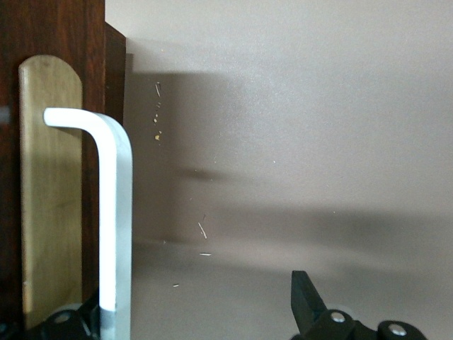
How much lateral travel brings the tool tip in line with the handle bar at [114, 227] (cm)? 3.4 to the left
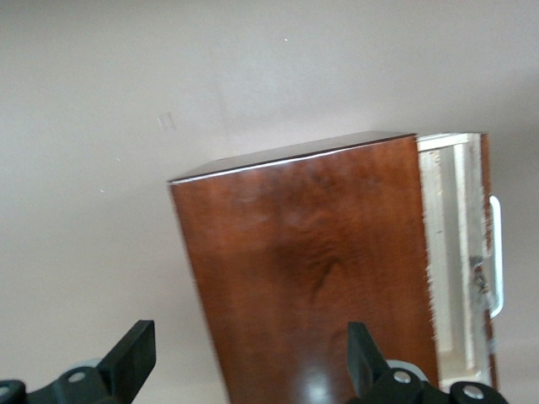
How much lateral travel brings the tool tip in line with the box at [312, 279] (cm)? 5.3 to the right
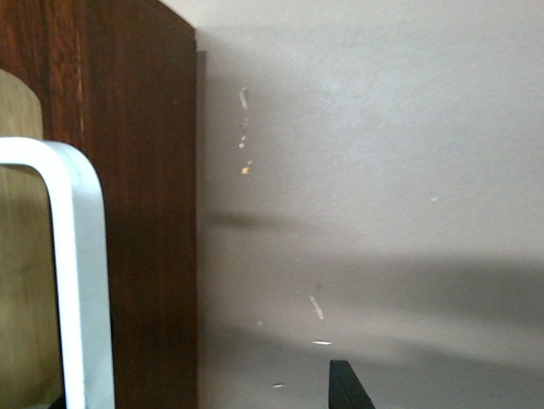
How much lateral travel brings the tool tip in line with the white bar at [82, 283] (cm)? 3.8 to the left
